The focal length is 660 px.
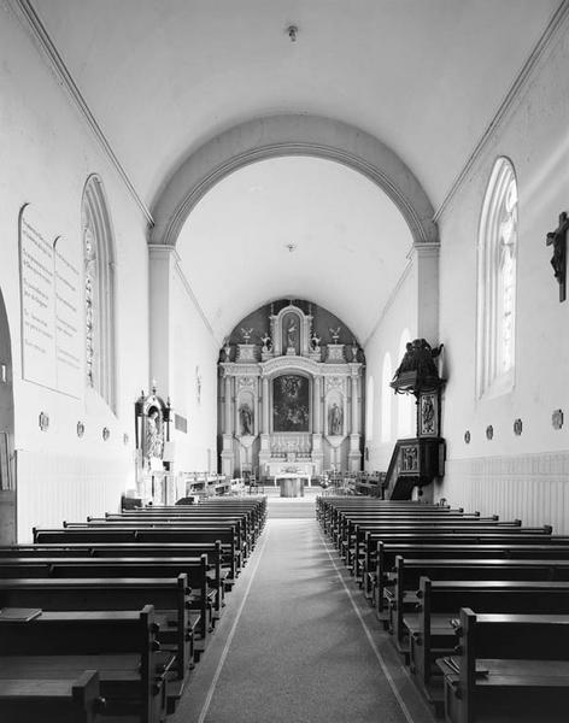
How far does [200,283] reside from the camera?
60.3ft

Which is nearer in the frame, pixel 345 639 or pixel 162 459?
pixel 345 639

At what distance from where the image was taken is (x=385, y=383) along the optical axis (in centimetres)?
2180

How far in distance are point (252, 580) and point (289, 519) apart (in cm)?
790

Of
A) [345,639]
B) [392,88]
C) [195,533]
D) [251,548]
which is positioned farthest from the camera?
[392,88]

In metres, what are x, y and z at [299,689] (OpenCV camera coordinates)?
(0.09, 1.99, 3.97)

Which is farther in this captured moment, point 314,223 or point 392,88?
point 314,223

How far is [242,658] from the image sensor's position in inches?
181

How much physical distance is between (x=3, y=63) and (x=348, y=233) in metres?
12.1

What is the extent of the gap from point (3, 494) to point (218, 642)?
2.95 metres

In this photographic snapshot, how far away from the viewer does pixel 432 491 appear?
13.4 metres

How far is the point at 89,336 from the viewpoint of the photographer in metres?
10.4

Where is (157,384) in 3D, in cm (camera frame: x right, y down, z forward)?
(-265, 49, 1366)

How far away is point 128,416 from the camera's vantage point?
11703 mm

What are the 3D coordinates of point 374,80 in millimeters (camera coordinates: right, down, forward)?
(1580, -4952, 11547)

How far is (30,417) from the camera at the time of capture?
7.16 m

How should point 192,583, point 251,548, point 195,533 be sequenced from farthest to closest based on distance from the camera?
point 251,548
point 195,533
point 192,583

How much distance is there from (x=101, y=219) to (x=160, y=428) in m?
4.59

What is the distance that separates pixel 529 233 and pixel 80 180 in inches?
241

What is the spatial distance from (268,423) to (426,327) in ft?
44.4

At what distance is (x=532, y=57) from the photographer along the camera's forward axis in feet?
26.9

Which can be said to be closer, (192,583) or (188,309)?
(192,583)

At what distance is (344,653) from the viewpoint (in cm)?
472
